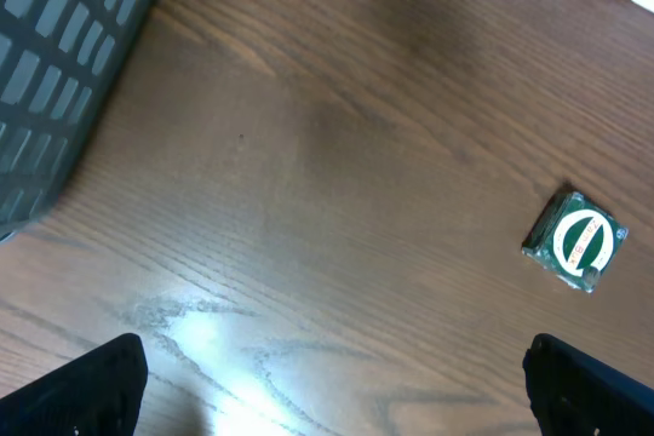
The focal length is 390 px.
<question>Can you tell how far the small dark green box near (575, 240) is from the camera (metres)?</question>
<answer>about 0.326 metres</answer>
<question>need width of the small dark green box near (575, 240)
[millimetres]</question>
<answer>about 68 millimetres</answer>
